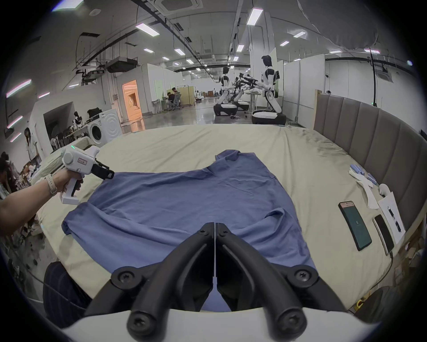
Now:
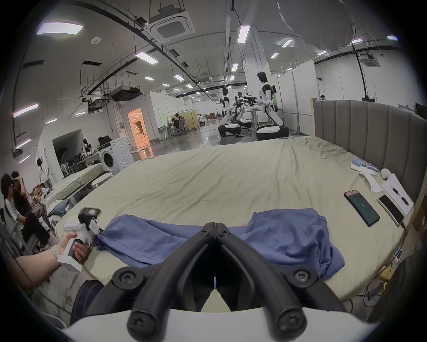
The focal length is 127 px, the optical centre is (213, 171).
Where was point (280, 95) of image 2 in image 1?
[283, 82]
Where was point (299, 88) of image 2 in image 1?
[303, 79]
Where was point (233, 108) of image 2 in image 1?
[231, 88]
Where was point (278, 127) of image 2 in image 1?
[276, 113]
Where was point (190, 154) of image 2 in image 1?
[176, 130]
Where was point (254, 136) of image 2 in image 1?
[250, 119]
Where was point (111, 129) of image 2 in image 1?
[104, 101]
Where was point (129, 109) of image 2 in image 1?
[124, 81]
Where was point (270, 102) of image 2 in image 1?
[271, 87]
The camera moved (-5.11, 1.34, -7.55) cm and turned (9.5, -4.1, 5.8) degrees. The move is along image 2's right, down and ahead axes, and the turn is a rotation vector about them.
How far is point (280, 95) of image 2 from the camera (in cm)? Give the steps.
In image 1: (283, 82)
Lens distortion: too large to triangulate
Depth ≈ 339.4 cm
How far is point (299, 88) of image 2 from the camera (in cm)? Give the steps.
In image 1: (303, 79)
Lens distortion: too large to triangulate
Depth ≈ 226.2 cm
